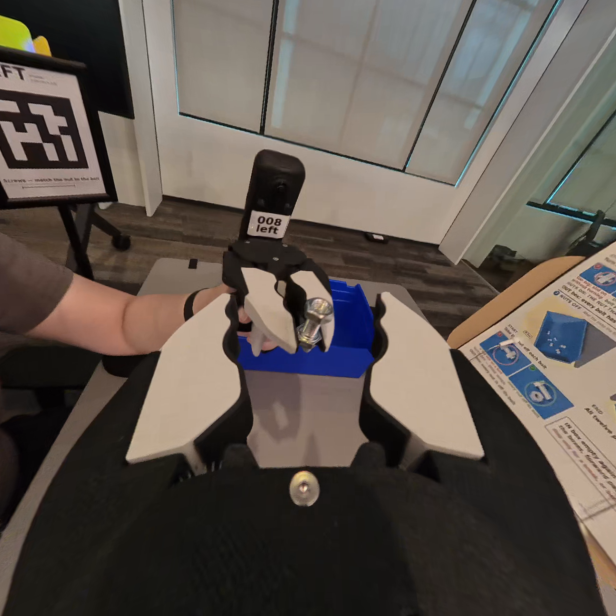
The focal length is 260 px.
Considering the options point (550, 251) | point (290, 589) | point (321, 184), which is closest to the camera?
point (290, 589)

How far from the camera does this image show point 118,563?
0.04 meters

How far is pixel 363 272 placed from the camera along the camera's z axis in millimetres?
2448

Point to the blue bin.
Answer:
(350, 361)

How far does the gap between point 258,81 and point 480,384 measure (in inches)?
114.18

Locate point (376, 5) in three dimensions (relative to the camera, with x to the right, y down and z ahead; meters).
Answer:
(0.533, -2.353, 2.022)

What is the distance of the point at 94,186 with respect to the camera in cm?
72.3

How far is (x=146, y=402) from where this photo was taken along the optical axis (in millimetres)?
72

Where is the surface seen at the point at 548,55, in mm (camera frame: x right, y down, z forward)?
(2149, -2250, 2315)

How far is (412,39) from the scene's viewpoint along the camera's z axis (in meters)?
2.18

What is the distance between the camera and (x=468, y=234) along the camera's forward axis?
3047mm

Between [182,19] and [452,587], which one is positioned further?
[182,19]

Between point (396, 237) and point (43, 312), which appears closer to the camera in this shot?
point (43, 312)

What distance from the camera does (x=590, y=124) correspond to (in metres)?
2.80

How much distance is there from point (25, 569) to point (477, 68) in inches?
141.32

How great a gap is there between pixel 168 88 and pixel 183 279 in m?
2.35

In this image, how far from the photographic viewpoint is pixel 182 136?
2.29m

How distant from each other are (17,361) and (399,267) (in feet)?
9.05
